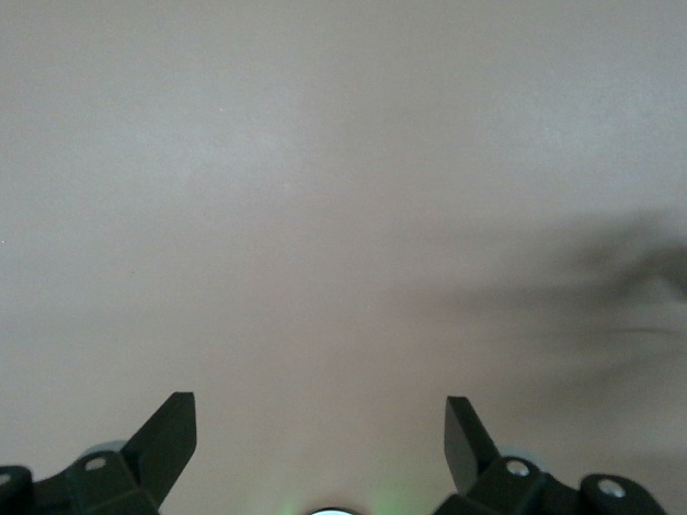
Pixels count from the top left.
Report the depth value at pixel 320,377. In cm, please.
=> About 64.6 centimetres.
Tell me which of pixel 61,338 and pixel 481,29 is more distant from the lens.
=> Pixel 61,338.
Distance, pixel 130,11 to pixel 320,377 (cm)?
=> About 57.5 centimetres.
What's the distance from my viewpoint to pixel 149,321 (cm)?
=> About 64.1 centimetres.
